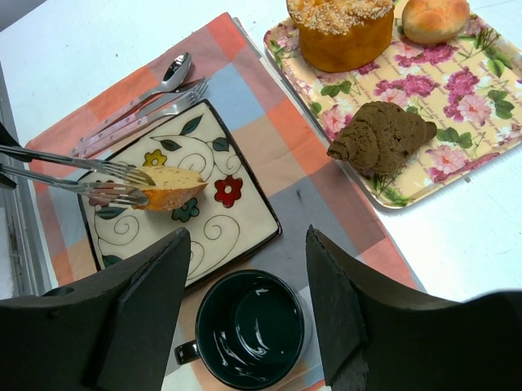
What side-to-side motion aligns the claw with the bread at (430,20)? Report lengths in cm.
Right by 18.9 cm.
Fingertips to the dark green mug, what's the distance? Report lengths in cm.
19.1 cm.
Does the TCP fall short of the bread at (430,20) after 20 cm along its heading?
Yes.
